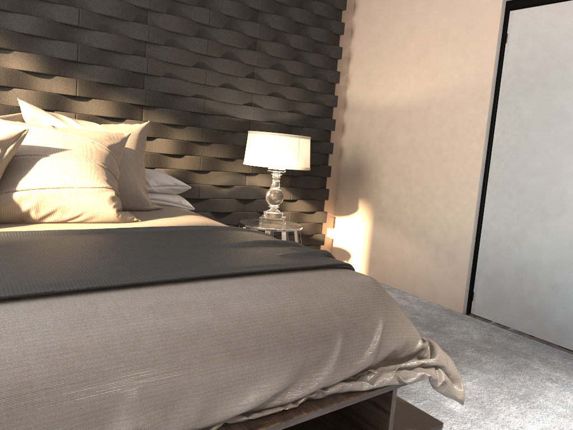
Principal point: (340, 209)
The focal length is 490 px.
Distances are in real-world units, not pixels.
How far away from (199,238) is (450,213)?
2060mm

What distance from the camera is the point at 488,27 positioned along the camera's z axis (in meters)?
3.25

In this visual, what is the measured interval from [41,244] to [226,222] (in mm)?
2137

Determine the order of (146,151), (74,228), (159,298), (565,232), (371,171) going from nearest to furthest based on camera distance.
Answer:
(159,298)
(74,228)
(565,232)
(146,151)
(371,171)

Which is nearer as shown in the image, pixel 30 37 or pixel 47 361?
pixel 47 361

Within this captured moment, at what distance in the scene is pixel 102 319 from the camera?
118cm

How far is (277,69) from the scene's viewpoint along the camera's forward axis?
379 centimetres

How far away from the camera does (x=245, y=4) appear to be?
11.6ft

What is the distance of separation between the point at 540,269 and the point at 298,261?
1.86 meters

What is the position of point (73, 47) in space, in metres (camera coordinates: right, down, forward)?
(-1.54, -0.94, 2.84)

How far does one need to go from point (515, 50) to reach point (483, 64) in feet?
0.70

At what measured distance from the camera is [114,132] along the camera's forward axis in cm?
235

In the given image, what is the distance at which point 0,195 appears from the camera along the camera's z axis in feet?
6.13

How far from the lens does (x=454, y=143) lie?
11.3 feet

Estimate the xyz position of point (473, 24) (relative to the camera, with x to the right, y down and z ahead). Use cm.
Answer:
(90, -126, 334)

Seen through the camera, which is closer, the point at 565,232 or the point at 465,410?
the point at 465,410

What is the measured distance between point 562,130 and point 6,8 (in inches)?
125

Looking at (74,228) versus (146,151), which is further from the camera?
(146,151)

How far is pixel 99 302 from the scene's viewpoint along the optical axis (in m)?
1.24

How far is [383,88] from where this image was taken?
399 centimetres

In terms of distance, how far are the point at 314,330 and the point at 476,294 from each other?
216 centimetres

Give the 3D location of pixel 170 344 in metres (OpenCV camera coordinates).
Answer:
(-0.42, 0.33, 1.21)

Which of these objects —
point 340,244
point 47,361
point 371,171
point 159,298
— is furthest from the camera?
point 340,244
